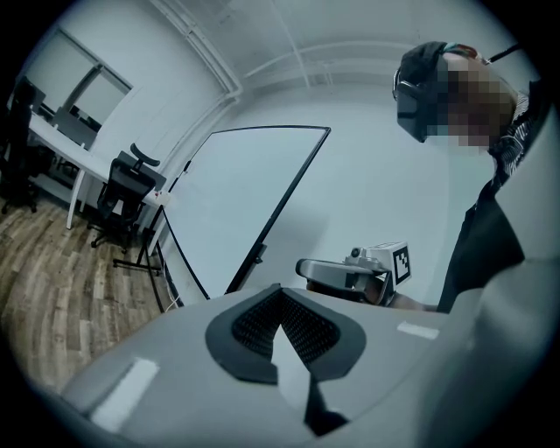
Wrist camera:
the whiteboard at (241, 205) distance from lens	55 centimeters.
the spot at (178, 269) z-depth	122 centimeters.
